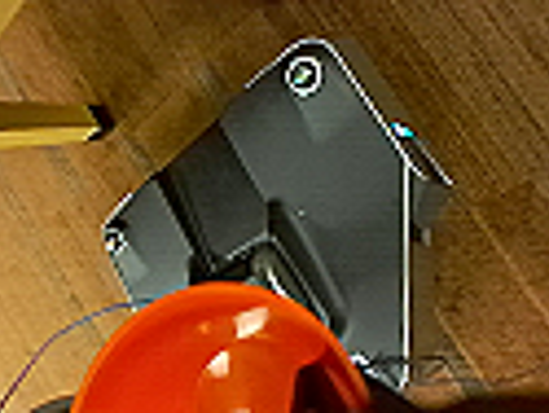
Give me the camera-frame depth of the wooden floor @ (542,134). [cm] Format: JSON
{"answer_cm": 71.9}
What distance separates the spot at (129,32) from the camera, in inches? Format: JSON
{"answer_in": 41.8}
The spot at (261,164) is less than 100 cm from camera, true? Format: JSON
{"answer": true}
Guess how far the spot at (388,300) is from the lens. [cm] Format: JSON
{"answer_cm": 57.6}
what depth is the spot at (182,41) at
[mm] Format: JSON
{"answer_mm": 996}
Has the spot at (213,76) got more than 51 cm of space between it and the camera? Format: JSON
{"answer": true}
